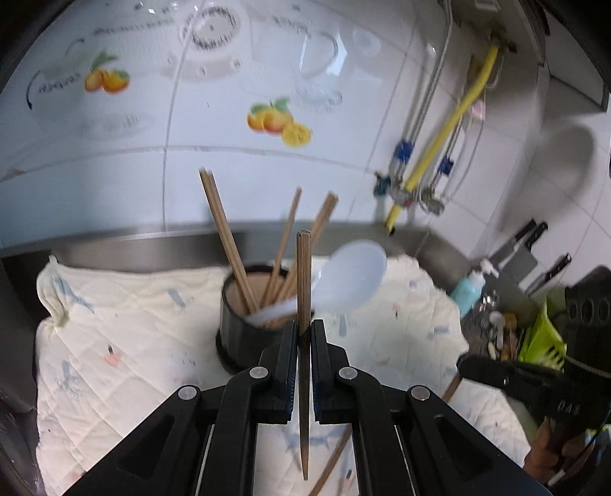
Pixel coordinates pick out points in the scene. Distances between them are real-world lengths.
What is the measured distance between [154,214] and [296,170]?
0.217 meters

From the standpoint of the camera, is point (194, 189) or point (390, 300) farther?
point (390, 300)

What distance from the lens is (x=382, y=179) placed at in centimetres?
41.8

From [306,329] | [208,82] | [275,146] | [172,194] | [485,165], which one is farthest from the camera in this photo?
[485,165]

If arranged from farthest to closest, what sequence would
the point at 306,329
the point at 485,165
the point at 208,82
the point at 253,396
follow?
the point at 485,165, the point at 208,82, the point at 306,329, the point at 253,396

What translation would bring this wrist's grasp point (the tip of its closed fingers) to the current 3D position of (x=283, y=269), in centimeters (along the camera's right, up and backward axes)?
(-2.7, 2.8, -15.8)

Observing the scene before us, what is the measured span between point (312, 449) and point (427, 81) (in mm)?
626

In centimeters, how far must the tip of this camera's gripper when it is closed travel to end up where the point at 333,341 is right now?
24.4

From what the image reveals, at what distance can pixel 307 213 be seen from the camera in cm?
40.1

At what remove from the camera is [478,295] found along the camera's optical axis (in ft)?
1.519

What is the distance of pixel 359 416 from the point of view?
0.060 m

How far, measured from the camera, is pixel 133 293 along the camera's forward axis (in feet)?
0.909

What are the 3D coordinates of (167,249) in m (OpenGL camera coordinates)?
(-0.190, 0.021, -0.284)

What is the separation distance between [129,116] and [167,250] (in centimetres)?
19.0

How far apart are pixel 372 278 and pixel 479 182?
1.620ft

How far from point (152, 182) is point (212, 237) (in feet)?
0.380

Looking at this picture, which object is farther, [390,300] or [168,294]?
[390,300]

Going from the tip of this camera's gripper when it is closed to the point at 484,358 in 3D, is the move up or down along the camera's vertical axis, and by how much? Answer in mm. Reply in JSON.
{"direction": "down", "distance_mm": 32}

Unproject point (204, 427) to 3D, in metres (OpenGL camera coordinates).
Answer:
(-0.035, -0.056, -0.061)

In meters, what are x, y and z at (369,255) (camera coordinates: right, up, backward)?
(0.064, 0.009, -0.232)

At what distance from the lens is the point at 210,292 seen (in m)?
0.348

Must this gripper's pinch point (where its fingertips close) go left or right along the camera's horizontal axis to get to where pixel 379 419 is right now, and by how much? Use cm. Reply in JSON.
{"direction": "right", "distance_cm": 2.2}

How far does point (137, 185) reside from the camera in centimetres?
23.3

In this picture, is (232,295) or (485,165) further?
(485,165)

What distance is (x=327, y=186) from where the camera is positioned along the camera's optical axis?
38.4 centimetres

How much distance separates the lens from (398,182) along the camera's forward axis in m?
0.401

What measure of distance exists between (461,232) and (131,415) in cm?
76.2
